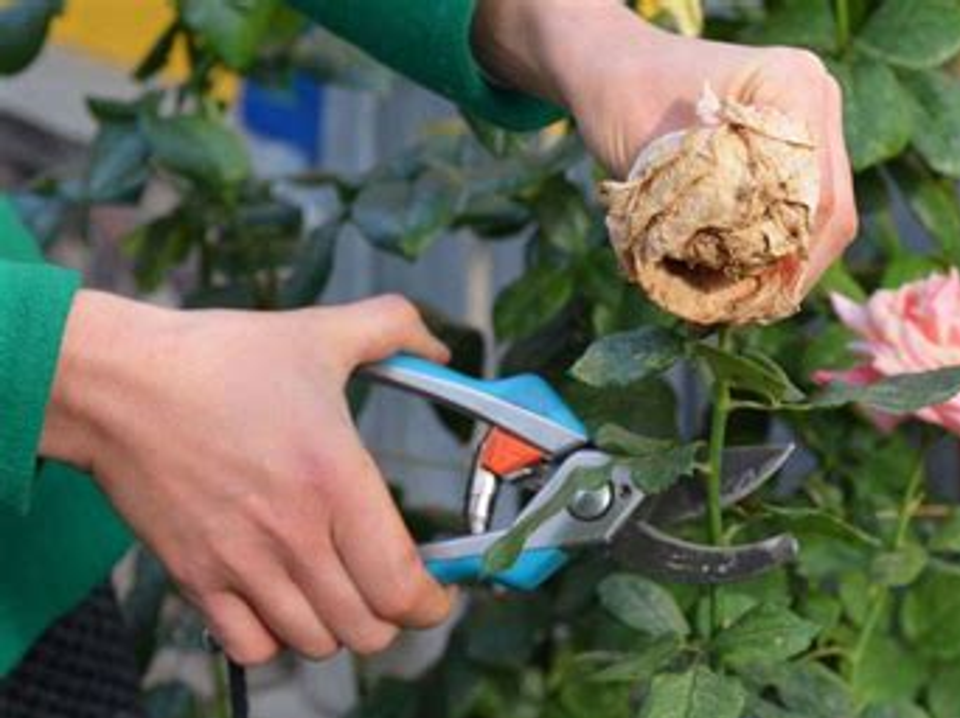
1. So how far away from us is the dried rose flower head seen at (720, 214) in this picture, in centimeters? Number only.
87.7
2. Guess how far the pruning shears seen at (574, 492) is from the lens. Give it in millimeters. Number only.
987
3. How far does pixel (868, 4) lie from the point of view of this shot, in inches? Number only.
50.8
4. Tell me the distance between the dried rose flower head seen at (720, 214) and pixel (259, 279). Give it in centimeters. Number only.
69.6
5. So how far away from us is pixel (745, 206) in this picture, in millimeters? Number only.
877
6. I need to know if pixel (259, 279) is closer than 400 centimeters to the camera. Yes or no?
Yes.
